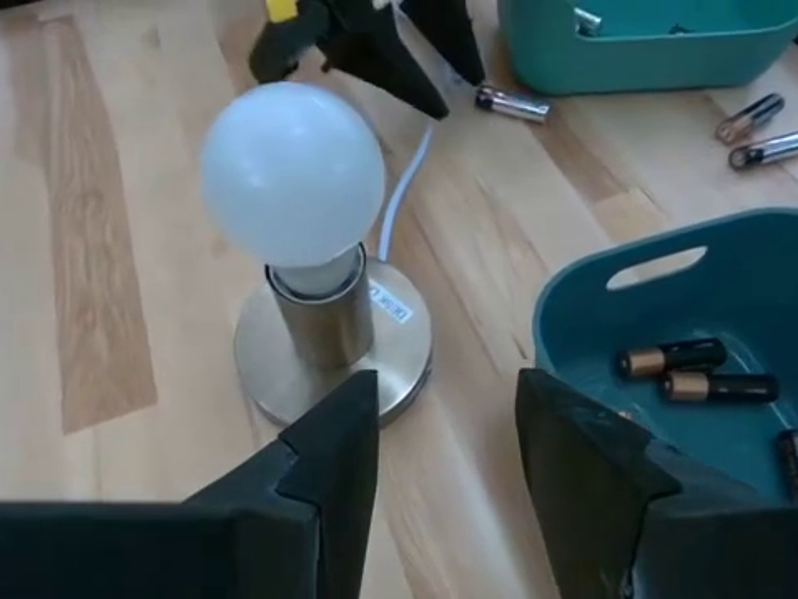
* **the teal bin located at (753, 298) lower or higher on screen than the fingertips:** higher
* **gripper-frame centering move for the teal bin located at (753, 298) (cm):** 16 to the right, 3 down
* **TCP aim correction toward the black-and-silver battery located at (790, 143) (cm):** 23 to the right, 3 up
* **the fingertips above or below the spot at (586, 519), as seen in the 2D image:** above
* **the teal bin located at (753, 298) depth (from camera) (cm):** 25
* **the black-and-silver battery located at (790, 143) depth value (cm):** 33
